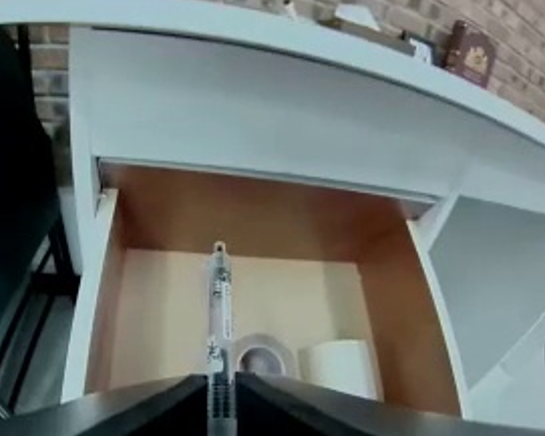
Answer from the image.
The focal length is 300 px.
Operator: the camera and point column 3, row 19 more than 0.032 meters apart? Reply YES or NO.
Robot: YES
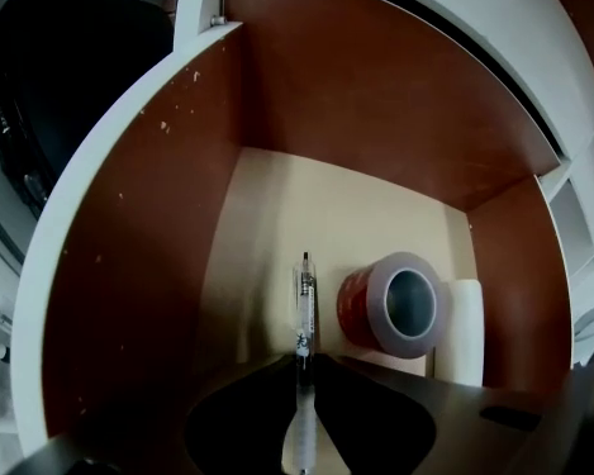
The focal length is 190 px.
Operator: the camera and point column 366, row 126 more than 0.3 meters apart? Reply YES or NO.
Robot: NO
